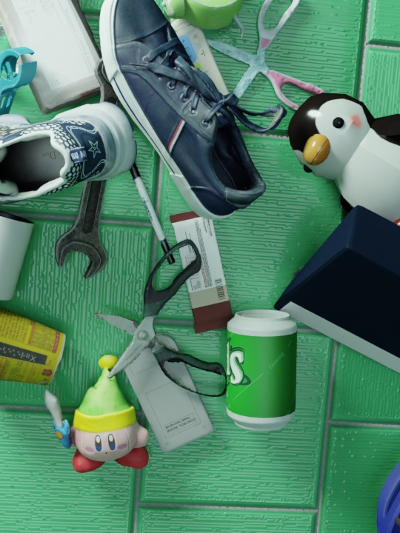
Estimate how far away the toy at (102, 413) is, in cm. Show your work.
Edges: (99, 358), (144, 467)
Actual size ~ 15.0 cm
Apparent size = sqrt((144 - 99)**2 + (467 - 358)**2) = 118 px
Focal length ~ 680 px
Depth = focal length * actual size / apparent size = 680 * 15.0 / 118 = 86.4 cm
